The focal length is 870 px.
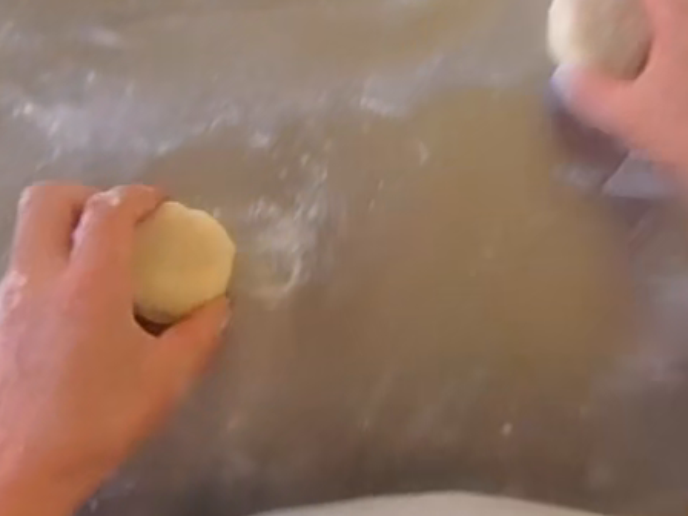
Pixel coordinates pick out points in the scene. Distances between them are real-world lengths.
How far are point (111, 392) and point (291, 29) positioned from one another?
20.4 cm

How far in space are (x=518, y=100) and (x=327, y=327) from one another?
0.522 feet

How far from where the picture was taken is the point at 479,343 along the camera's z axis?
476mm

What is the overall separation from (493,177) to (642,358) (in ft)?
0.41

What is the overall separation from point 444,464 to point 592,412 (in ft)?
0.27

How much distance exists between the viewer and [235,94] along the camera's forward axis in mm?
456

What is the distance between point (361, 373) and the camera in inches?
18.56

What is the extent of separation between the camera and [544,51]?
0.47m

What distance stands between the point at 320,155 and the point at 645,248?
0.18m

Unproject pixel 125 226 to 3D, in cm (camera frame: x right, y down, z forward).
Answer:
(-10.1, -1.5, 40.3)

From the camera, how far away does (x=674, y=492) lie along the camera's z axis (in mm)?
489

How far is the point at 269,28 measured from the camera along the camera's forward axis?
0.45 m

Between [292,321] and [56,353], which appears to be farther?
[292,321]

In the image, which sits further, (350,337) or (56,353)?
(350,337)

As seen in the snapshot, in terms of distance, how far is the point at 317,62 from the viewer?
457 millimetres

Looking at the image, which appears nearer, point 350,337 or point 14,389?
point 14,389

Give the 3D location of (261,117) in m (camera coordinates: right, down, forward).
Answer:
(-0.044, -0.075, 0.457)

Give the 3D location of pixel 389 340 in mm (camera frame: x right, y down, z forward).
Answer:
(23, 41, 471)

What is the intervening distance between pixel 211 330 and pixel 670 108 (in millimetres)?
243

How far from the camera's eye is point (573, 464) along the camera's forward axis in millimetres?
483

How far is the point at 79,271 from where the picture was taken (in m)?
0.39
